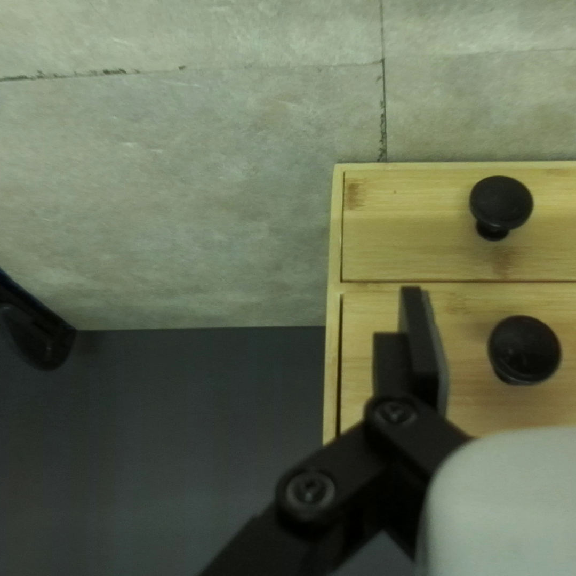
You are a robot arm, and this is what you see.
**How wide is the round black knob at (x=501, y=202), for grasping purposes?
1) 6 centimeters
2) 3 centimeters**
2)

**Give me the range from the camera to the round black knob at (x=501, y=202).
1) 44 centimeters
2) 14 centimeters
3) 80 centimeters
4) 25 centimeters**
4)

